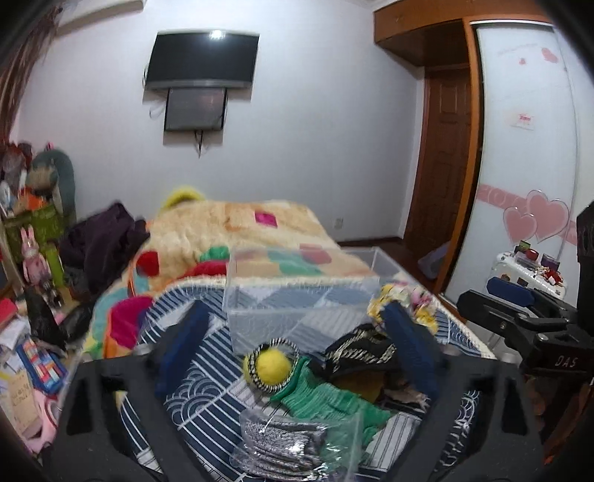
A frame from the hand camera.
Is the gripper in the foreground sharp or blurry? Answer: Blurry
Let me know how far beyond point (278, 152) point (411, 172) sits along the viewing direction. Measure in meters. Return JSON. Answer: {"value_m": 0.550}
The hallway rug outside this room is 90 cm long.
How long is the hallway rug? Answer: The hallway rug is 90 cm long.
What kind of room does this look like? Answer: A bedroom
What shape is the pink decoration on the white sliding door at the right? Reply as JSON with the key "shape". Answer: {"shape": "heart"}
